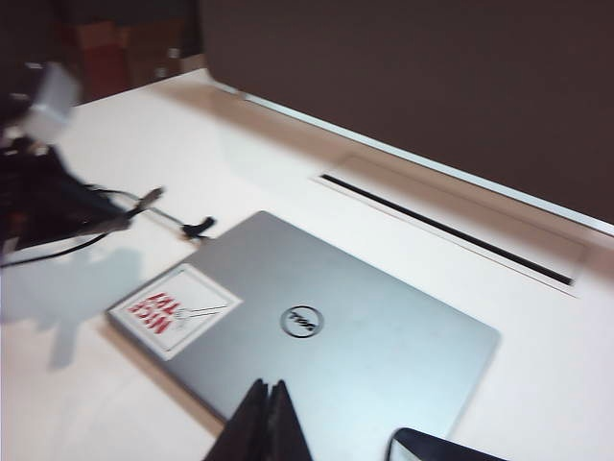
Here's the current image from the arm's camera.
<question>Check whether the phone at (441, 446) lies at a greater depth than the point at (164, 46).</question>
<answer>No.</answer>
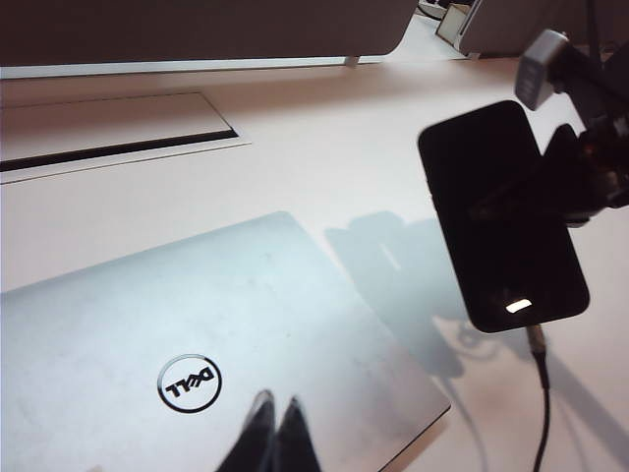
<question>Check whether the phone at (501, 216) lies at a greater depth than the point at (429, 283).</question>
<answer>No.</answer>
